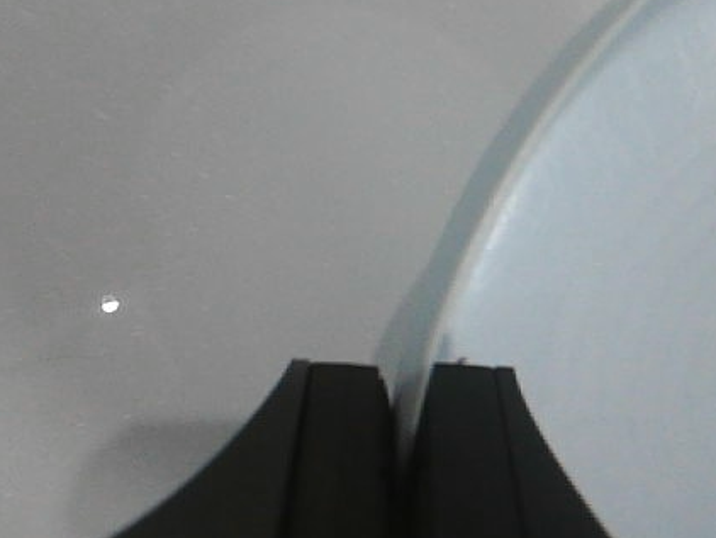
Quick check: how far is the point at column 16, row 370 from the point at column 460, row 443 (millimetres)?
approx. 128 mm
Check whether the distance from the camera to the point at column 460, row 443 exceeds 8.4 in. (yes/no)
no
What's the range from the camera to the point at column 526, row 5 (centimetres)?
approx. 22.8 cm
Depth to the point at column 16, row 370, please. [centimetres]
approx. 19.1 cm
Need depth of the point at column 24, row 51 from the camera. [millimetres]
approx. 181 mm
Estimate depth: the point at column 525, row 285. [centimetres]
approx. 14.1 cm
